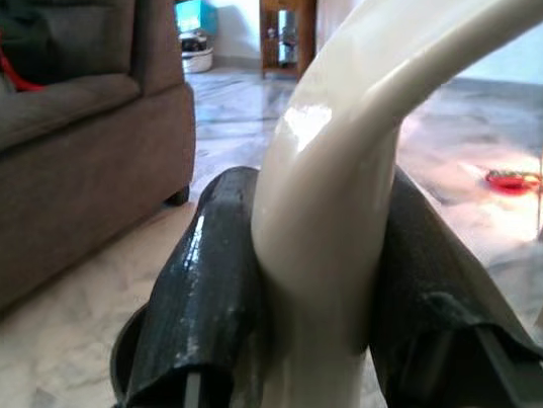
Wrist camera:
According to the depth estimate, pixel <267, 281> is 6 centimeters from the camera.
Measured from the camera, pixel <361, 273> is 6 centimeters away.
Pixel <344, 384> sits 8 centimeters from the camera.
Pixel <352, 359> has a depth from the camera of 8 centimeters.
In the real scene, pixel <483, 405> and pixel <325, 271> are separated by 4 centimeters, point to point.
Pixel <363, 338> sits 8 centimeters from the camera.
